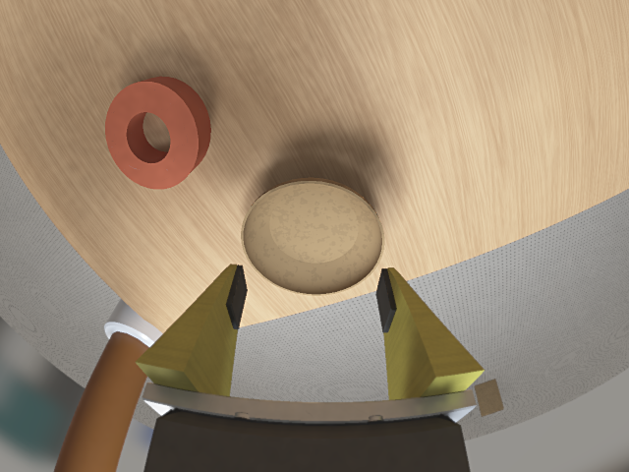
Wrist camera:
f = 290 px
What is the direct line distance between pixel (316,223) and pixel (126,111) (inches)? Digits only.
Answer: 5.5
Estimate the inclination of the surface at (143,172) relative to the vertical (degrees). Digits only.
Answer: 90
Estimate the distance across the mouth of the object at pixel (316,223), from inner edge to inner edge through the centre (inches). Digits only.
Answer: 3.4
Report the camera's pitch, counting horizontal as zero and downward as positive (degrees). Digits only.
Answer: 53
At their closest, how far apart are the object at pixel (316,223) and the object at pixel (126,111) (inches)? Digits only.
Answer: 1.6
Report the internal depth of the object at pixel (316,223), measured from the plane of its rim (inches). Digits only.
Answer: 0.7
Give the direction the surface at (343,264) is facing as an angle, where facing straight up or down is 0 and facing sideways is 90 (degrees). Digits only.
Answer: 37
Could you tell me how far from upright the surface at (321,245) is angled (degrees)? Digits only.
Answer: 90
